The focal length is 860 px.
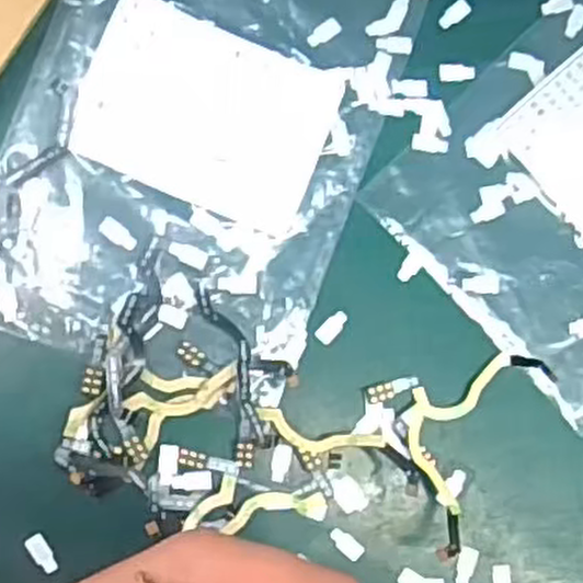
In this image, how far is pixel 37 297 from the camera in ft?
0.786

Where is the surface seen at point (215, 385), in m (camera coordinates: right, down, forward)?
(-0.022, 0.027, 0.242)

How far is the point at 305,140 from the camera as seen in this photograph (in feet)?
0.847

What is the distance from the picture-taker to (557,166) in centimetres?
27.1

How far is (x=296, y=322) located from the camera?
0.825 ft

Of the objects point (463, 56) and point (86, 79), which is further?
point (463, 56)

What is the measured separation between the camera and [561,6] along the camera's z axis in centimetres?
28.3

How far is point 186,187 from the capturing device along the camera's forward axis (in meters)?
0.252

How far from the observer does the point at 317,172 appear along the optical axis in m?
0.259

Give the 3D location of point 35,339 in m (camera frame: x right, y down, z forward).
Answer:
(-0.072, 0.013, 0.237)

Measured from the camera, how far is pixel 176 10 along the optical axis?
25.7 cm

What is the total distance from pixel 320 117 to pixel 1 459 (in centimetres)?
13.5

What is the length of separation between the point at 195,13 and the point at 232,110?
30mm

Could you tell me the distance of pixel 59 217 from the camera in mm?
244

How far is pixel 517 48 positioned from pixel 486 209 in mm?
52

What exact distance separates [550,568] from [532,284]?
86 mm

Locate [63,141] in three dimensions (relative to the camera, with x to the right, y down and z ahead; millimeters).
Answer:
(-65, -42, 246)

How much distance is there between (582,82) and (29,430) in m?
0.196

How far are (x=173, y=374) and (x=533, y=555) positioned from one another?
0.395ft
